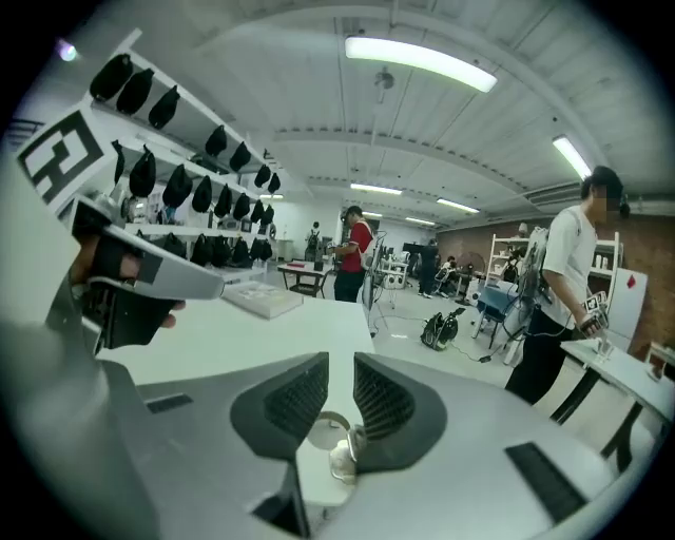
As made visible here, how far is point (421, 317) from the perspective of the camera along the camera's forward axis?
262.0 centimetres

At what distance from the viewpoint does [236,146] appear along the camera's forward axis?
102.2cm

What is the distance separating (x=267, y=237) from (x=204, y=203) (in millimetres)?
1031

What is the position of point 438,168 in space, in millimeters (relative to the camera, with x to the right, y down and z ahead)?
(1943, -2157, 2545)

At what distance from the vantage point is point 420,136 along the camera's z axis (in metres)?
1.845

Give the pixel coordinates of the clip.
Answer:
(335,446)

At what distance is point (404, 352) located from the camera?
5.279 feet

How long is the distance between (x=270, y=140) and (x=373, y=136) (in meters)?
1.740

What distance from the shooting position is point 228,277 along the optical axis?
1.290 metres

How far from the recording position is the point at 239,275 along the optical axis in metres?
1.474

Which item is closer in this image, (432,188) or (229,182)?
(229,182)

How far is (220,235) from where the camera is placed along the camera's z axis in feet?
3.597

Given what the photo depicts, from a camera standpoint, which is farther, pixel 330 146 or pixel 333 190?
pixel 333 190

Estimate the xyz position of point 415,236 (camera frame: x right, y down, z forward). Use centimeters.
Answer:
(234.9, -123.8, 473.3)

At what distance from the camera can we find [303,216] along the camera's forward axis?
446.0 cm

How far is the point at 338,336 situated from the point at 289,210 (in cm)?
482.9

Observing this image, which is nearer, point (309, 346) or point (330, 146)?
point (309, 346)

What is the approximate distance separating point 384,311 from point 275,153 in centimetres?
361.1
